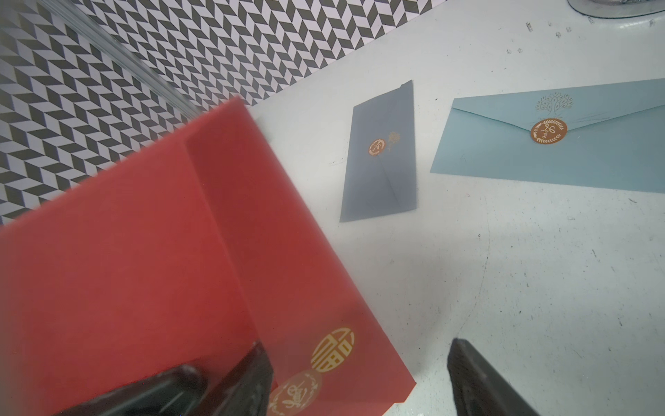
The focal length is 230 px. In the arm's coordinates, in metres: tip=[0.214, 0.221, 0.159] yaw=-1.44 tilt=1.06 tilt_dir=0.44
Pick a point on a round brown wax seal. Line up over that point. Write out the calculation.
Round brown wax seal: at (548, 132)
Spot straight below the gripper: (430, 355)
Gap right in the image ~ 0.148 m
Gap up in the image ~ 0.184 m
Image right, in the arm's axes = (cos(yaw), sin(yaw)) = (cos(-1.44), sin(-1.44)) = (0.130, -0.991)
Image up, in the arm's axes = (-sin(yaw), cos(yaw)) = (0.991, 0.130)
Move = gap right * image right + gap up * image up = 0.148 * (0.130, -0.991) + 0.184 * (0.991, 0.130) = (0.202, -0.123) m
New position = tip + move = (0.214, 0.221) + (0.202, -0.123) = (0.416, 0.098) m
Length of the move = sqrt(0.202**2 + (-0.123)**2) = 0.237 m
Already lined up (within 0.02 m)? 0.237 >= 0.02, so no
